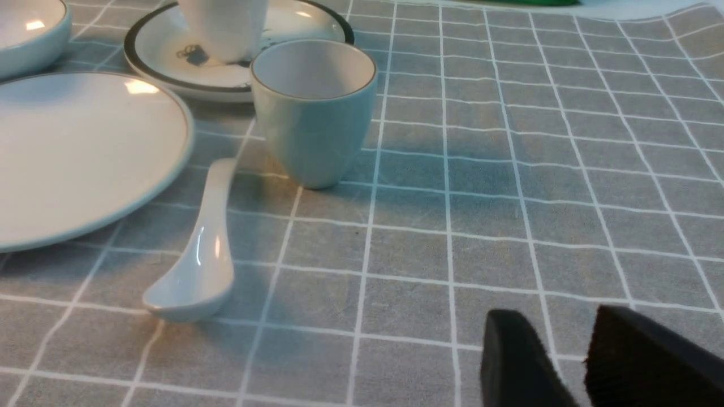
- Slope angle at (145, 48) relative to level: 39 deg
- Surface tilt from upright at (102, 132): 85 deg
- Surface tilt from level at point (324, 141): 80 deg
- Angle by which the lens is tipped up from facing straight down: 48 deg
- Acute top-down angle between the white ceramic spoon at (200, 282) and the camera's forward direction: 2 deg
